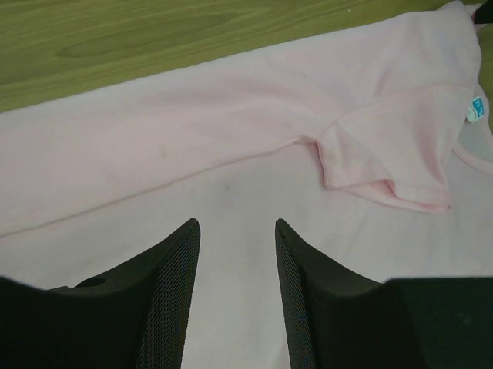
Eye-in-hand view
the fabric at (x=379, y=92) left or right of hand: Right.
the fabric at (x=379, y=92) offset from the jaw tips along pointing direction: 7 inches.
